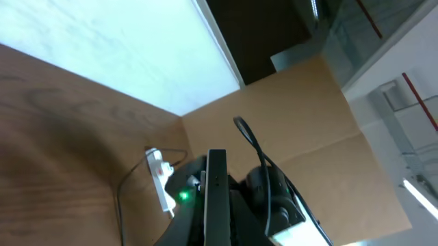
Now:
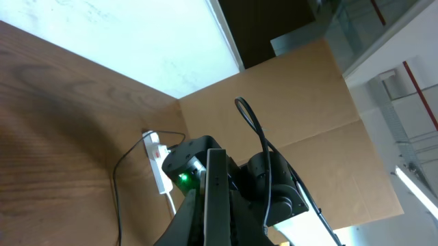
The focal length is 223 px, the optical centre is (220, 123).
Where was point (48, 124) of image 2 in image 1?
[56, 144]
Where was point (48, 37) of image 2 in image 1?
[58, 63]
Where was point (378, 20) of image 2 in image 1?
[375, 33]
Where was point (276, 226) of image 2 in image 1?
[274, 237]
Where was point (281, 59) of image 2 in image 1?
[280, 76]
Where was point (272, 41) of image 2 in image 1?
[271, 57]
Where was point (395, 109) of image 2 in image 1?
[398, 120]
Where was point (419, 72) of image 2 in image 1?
[419, 83]
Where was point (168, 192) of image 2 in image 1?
[171, 209]
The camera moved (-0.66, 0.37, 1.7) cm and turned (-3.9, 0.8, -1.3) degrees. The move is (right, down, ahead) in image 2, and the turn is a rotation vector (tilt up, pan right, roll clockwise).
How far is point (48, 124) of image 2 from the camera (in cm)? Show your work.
In image 1: (56, 144)
Lens distortion: small
With the camera's turn undone = (56, 144) rotated by (3.9, -0.8, 1.3) degrees = (51, 125)
Shift in x = 51 - 48 = 3 px, too small to triangulate
Estimated depth ≈ 42.9 cm
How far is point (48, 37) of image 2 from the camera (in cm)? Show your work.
In image 1: (58, 63)
Lens distortion: small
With the camera's turn undone = (58, 63) rotated by (3.9, -0.8, 1.3) degrees = (51, 42)
Shift in y = 42 - 37 = 5 px, too small to triangulate
Estimated depth ≈ 49.3 cm
